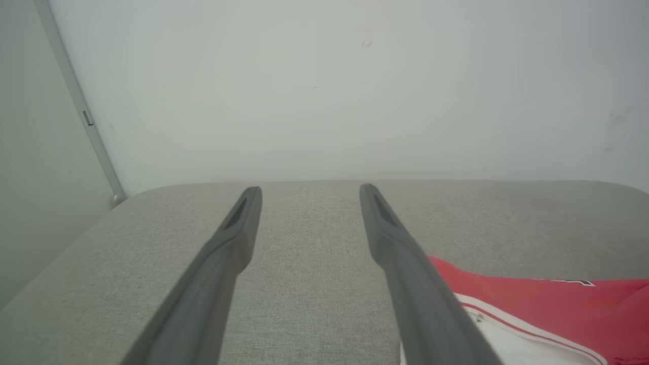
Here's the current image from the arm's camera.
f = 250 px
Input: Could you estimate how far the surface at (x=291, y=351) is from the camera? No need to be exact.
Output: 22 centimetres
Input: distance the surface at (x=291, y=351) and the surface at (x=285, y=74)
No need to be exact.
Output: 53 centimetres
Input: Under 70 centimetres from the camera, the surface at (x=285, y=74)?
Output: yep
